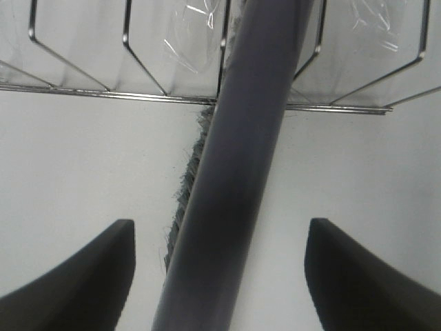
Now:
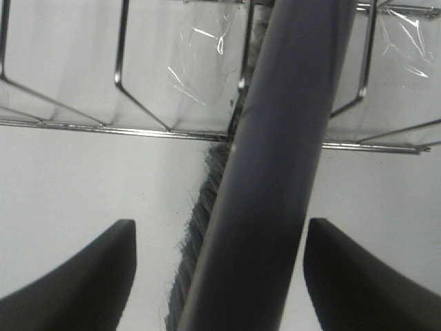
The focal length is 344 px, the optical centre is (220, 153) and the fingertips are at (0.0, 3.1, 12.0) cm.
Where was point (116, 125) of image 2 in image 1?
[119, 91]
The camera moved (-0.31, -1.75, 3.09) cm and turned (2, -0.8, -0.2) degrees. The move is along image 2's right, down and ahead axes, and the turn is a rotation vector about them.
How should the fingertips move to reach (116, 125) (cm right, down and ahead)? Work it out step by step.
In image 1: (119, 91)
Lens distortion: small
With the camera's turn undone = (119, 91) rotated by (-2, 0.8, 0.2) degrees = (125, 103)
Disparity in y = 103 - 125 = -22 px
Pixels from centre = 103 - 153 = -50 px
Depth = (focal length * move down - pixels from centre * move ahead) / disparity = (344 * (-1.75) - (-50) * 3.09) / (-22) = (-602 - (-154.5)) / (-22) = -447.5 / (-22) = 20.3 cm
Right of the camera = (x - centre x) * depth / focal length = (116 - 220) * 20.3 / 344 = -6.1 cm
Down from the camera = (y - centre y) * depth / focal length = (125 - 153) * 20.3 / 344 = -1.7 cm
Offset = (right, down, depth) - fingertips = (-6.1, -1.7, 20.3) - (0.0, 3.1, 12.0) = (-6.1, -4.8, 8.3) cm
Between the fingers? no
